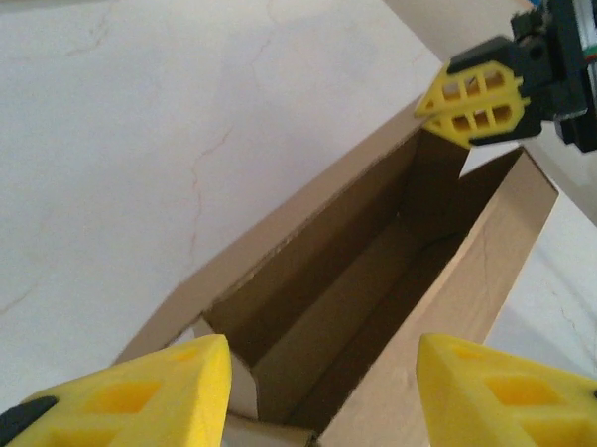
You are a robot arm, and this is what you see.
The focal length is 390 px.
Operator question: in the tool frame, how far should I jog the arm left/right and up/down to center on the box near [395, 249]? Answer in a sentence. It's 78 mm to the right and 146 mm down in the gripper's frame.
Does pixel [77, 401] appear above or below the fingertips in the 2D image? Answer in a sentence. In the 2D image, pixel [77, 401] is below the fingertips.
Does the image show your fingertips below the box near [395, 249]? Yes.
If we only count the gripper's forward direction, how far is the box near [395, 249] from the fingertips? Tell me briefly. 285 mm in the pointing direction.
